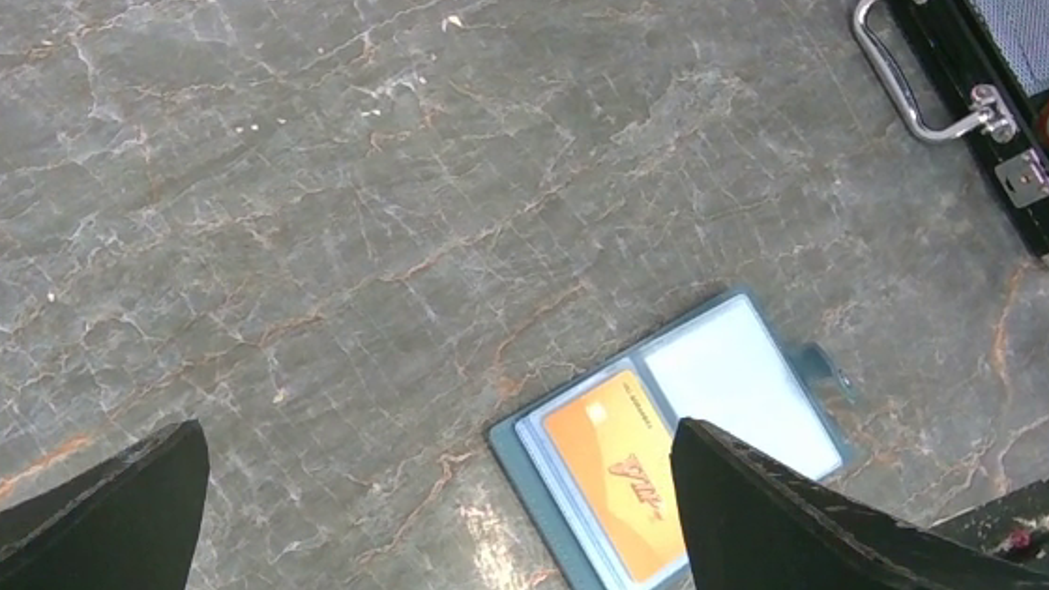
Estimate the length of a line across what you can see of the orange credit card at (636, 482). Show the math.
Real size ≈ 8.6 cm
Opposite edges: (585, 392), (678, 557)
Size in the image = √((678 − 585)² + (557 − 392)²) = 189 px
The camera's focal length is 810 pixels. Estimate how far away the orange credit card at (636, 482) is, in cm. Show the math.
Distance from the camera = focal length × real size / size in the image = 810 × 8.6 / 189 = 36.9 cm
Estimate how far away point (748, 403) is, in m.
0.391
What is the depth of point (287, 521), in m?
0.348
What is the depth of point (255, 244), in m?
0.375
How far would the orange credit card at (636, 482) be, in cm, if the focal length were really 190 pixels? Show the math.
Distance from the camera = focal length × real size / size in the image = 190 × 8.6 / 189 = 8.6 cm
